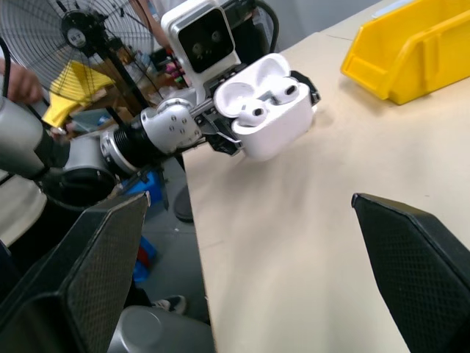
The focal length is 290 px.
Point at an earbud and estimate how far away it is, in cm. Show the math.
Position in the image: (253, 113)
Edges: (249, 125), (259, 100)
Apparent size = √((259 - 249)² + (125 - 100)²) = 27 px
True size ≈ 1.7 cm
Depth = focal length · true size / apparent size = 290 · 1.7 / 27 = 18.3 cm
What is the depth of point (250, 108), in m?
0.18
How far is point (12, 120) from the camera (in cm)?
27.3
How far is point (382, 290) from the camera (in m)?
0.08
